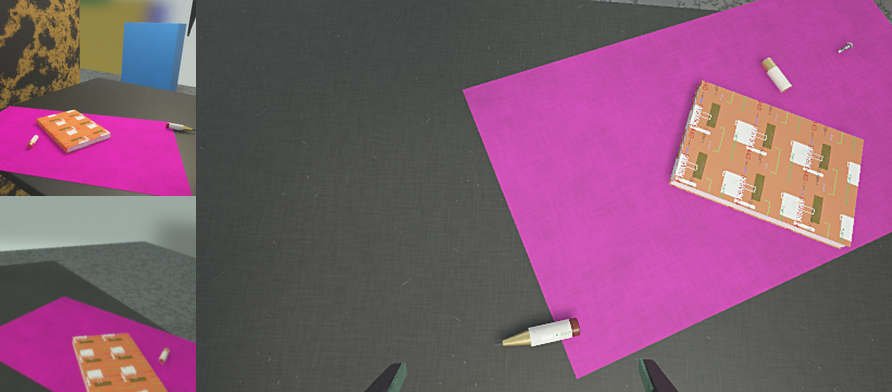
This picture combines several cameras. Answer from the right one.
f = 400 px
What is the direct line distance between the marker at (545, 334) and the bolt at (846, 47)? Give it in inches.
23.1 in
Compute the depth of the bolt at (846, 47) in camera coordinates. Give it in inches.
22.8 in
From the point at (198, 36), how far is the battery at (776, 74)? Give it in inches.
29.8 in
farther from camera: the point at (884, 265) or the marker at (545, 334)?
the point at (884, 265)
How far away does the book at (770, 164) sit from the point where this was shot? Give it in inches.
19.7 in
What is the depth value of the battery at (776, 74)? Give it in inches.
21.5 in
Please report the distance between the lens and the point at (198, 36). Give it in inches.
20.0 in
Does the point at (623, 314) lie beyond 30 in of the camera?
no
